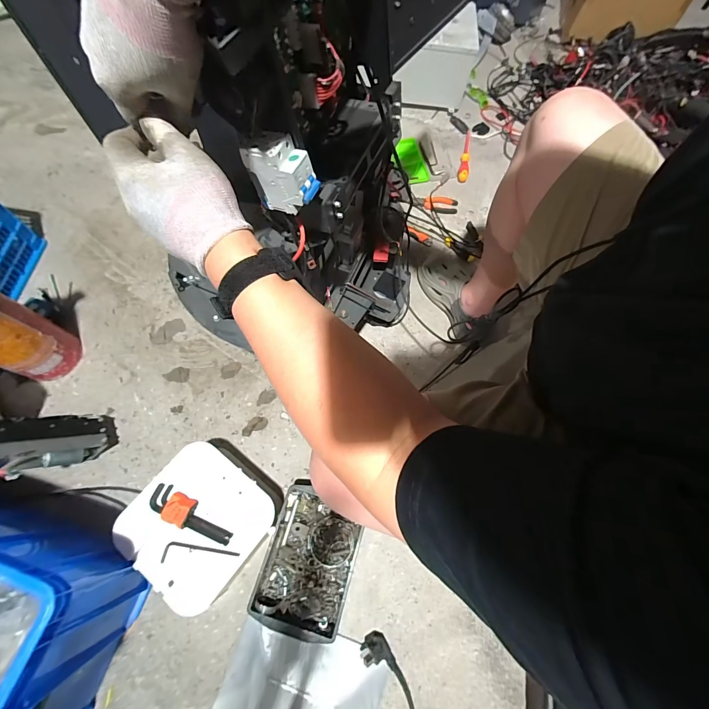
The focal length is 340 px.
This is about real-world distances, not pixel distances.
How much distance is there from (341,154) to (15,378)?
0.936 meters

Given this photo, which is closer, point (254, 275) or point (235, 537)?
point (254, 275)

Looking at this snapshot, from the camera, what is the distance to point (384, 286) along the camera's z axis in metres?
0.876

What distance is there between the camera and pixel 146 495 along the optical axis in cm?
66.7

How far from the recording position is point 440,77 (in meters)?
1.254

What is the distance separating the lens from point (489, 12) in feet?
4.190

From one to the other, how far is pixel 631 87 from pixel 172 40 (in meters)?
1.570

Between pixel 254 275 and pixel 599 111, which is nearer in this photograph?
pixel 254 275

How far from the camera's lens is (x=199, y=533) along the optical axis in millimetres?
646

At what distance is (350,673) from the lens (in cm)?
66.2

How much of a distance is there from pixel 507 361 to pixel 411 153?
78.1cm

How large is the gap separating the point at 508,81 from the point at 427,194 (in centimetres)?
65.9

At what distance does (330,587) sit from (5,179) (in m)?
1.464

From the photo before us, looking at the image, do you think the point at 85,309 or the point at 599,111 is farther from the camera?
the point at 85,309

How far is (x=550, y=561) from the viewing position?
0.154m

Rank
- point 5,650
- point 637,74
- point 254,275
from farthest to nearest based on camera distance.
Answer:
point 637,74
point 5,650
point 254,275

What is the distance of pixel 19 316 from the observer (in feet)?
2.313

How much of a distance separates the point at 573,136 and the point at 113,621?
45.35 inches

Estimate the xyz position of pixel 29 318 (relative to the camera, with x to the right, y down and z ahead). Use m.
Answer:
(-0.698, -0.077, 0.734)

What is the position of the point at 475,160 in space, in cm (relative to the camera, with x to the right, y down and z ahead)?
(40.8, -65.5, 115.3)

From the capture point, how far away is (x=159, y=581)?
2.048ft

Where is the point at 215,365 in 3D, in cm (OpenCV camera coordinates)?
(-36.4, 2.9, 89.1)

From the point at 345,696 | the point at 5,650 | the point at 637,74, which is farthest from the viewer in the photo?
the point at 637,74
